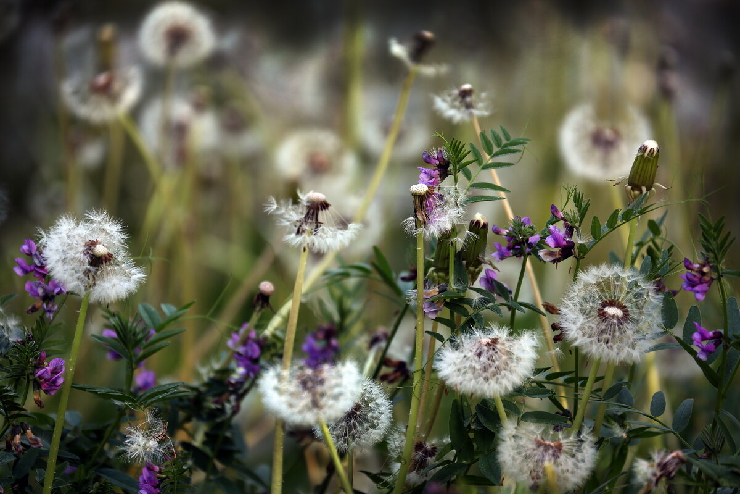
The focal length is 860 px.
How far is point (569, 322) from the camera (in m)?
0.346
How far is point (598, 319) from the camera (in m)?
0.342
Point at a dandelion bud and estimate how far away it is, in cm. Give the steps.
Pixel: (475, 246)
Edge pixels: (470, 282), (480, 213)
Size in the image = √((480 - 470)² + (282 - 213)²) = 70 px
Real size ≈ 2.9 cm
Distance from the camera = focal length · real size / size in the image = 860 · 2.9 / 70 = 35.6 cm
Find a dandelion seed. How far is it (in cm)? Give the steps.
Pixel: (611, 314)
Edge pixels: (565, 293), (658, 334)
Size in the image = √((658 - 565)² + (334 - 293)²) = 102 px
Real size ≈ 4.1 cm
Distance from the camera = focal length · real size / size in the image = 860 · 4.1 / 102 = 34.6 cm
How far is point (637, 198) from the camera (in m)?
0.359
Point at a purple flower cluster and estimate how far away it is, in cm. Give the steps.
Pixel: (41, 281)
Edge pixels: (23, 241), (52, 316)
Size in the image = √((52 - 23)² + (316 - 241)²) = 80 px
Real size ≈ 3.5 cm
Distance from the camera = focal length · real size / size in the image = 860 · 3.5 / 80 = 37.6 cm
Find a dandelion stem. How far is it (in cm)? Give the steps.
Pixel: (528, 270)
Edge pixels: (470, 112), (566, 407)
Size in the image = √((566 - 470)² + (407 - 112)²) = 310 px
Real size ≈ 14.5 cm
Distance from the camera = focal length · real size / size in the image = 860 · 14.5 / 310 = 40.2 cm
